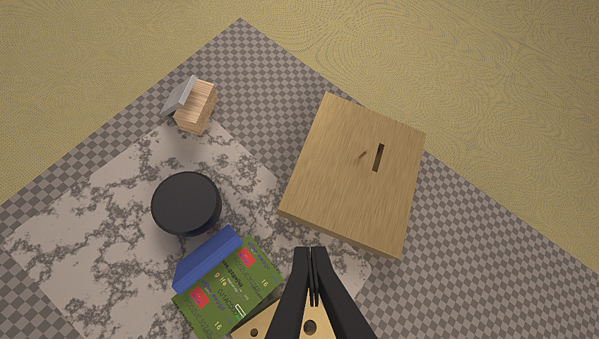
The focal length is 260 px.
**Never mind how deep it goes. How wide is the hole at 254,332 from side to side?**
about 0.9cm

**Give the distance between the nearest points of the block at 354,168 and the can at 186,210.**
about 7.6cm

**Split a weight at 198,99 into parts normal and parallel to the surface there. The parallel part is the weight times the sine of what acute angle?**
about 0 deg

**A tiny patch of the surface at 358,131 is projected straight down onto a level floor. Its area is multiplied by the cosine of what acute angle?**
about 0 deg

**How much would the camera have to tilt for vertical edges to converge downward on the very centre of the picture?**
about 21 deg

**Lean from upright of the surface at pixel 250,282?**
about 90 deg

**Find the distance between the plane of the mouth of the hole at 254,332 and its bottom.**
about 1.0cm

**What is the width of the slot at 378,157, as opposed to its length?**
about 0.9cm

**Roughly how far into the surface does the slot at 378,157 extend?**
about 1.4cm

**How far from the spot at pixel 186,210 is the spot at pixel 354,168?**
about 23.9cm

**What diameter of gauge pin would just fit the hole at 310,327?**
about 1.7cm

